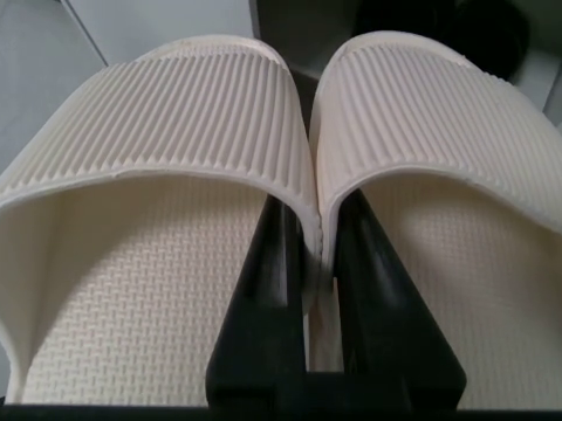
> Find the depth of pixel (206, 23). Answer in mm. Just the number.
359
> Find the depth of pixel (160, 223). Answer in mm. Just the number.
178
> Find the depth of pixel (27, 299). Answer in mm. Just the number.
154
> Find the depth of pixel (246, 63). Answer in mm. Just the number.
169
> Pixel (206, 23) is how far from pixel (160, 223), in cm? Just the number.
25.7
